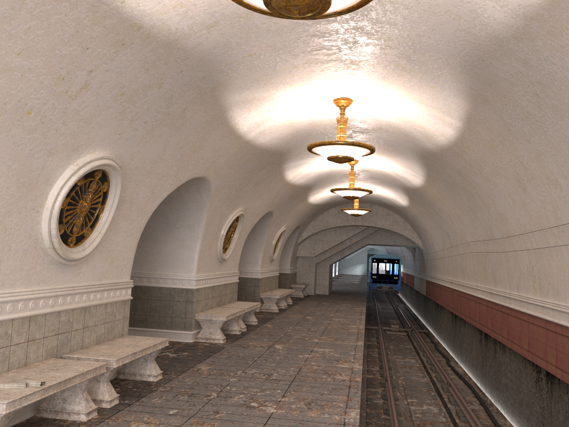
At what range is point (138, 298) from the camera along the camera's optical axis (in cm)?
1001

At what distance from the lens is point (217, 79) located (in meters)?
6.07

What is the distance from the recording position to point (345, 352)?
31.2 ft

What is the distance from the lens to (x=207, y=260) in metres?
10.5

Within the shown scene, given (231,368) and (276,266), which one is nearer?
(231,368)

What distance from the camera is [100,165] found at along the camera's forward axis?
544cm

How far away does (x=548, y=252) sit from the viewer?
22.6 ft

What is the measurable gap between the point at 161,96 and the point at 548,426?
6645mm

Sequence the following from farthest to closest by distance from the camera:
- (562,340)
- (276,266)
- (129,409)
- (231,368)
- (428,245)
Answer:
(428,245) → (276,266) → (231,368) → (562,340) → (129,409)

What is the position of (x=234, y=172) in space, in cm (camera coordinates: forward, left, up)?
(956, 89, 73)

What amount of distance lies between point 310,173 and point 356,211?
4117mm

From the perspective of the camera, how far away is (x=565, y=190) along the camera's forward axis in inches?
224

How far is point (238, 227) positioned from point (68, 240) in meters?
6.49

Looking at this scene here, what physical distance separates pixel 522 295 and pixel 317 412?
427cm

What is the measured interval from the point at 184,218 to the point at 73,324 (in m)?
4.10

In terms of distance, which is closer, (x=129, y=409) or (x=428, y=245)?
(x=129, y=409)

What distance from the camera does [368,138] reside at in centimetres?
1023

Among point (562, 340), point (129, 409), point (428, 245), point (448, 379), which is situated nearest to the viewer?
point (129, 409)

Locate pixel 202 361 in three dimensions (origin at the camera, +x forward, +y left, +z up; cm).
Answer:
(809, 125, -225)

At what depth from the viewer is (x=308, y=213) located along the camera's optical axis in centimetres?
1971

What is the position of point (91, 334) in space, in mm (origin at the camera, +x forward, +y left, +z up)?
(6235, 2252, -1409)

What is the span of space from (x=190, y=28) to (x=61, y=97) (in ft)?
4.24
